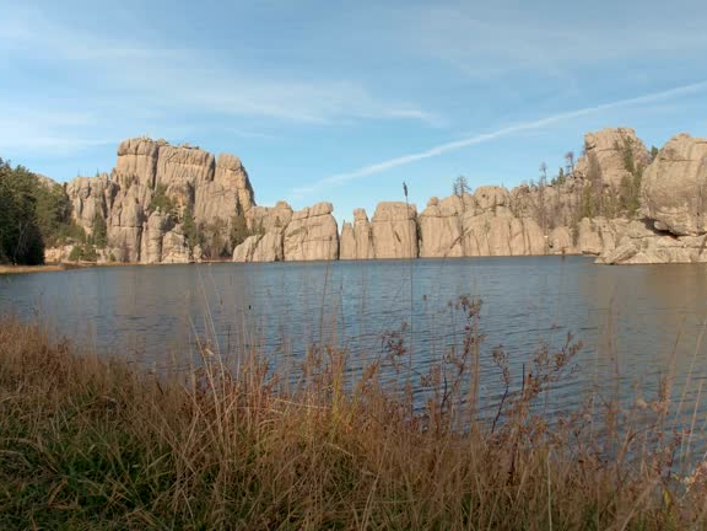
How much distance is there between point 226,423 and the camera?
399 cm

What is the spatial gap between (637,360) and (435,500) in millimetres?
11427

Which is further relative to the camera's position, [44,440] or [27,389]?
[27,389]

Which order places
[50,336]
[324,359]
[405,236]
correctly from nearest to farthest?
[405,236], [324,359], [50,336]

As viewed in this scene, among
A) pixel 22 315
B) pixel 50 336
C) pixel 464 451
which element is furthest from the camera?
pixel 22 315

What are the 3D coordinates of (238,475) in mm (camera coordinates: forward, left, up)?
(3558, 693, -1270)

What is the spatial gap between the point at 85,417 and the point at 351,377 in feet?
11.4

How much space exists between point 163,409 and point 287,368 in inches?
40.9

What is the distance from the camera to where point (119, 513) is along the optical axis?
10.8ft

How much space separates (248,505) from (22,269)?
71489mm

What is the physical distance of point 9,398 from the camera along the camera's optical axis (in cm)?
515

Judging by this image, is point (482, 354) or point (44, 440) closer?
point (44, 440)

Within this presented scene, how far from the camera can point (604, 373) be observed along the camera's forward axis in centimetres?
1013

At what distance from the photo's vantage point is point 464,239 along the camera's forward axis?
4.71 metres

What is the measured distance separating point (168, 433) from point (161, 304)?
2611 centimetres

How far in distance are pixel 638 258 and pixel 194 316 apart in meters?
52.8

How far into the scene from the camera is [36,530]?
117 inches

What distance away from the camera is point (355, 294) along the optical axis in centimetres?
2828

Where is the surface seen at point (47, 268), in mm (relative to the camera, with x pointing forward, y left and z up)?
(72228, 37023, -379)

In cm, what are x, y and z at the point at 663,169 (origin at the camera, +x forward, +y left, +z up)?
(6184, -3390, 1053)

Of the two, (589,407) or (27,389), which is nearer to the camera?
(589,407)

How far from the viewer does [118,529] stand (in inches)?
122

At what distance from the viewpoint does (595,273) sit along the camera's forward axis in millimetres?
45075
